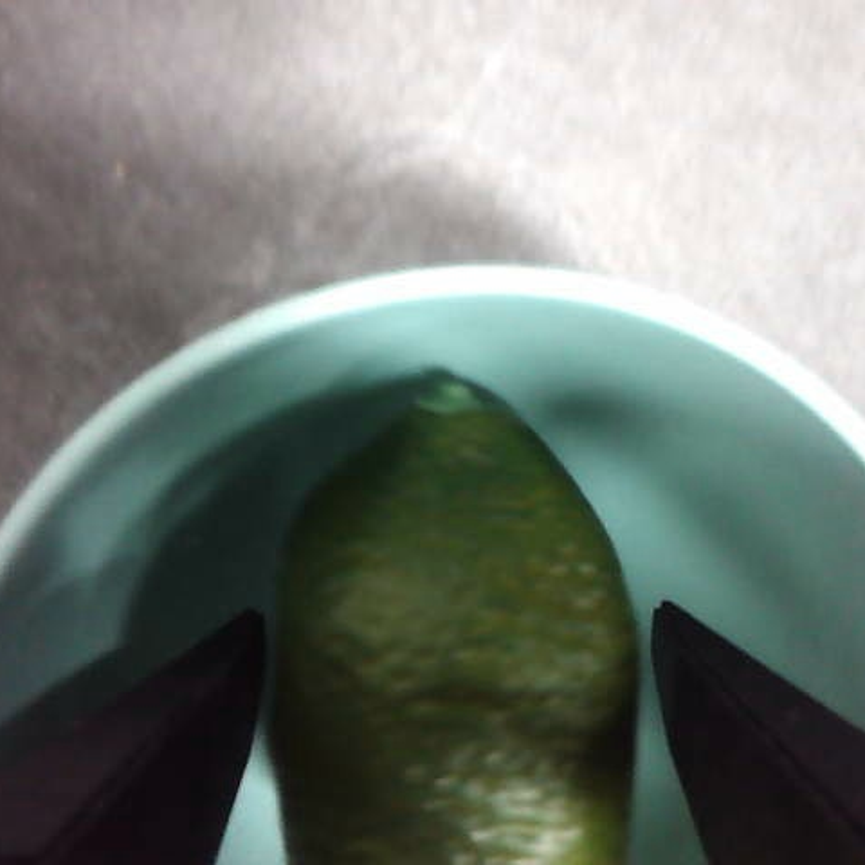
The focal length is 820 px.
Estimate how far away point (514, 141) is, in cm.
14.5
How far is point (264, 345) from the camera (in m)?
0.092
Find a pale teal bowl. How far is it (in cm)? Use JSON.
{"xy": [773, 507], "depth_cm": 11.5}
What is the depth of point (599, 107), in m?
0.147
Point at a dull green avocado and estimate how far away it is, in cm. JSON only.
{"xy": [449, 631], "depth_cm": 9.5}
